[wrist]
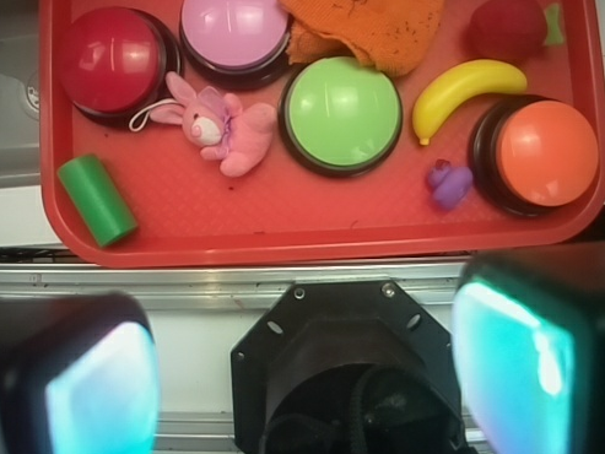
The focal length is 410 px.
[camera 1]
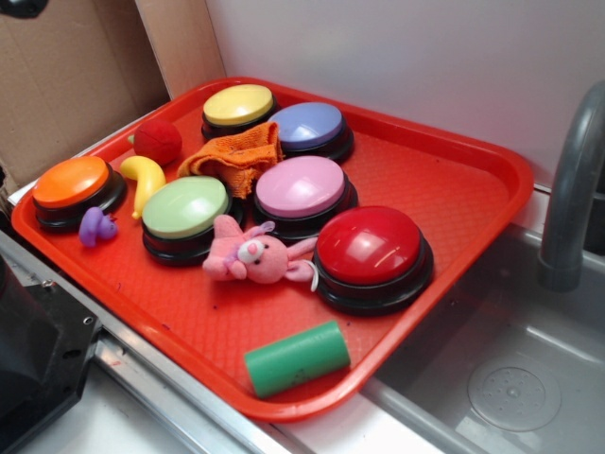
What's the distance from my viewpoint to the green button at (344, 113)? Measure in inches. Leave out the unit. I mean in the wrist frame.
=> 10.4
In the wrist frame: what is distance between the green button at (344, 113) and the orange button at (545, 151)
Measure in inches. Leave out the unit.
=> 5.3
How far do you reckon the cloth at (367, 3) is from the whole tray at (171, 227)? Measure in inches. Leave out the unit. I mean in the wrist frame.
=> 8.2
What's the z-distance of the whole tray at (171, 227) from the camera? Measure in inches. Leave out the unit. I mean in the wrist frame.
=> 11.2
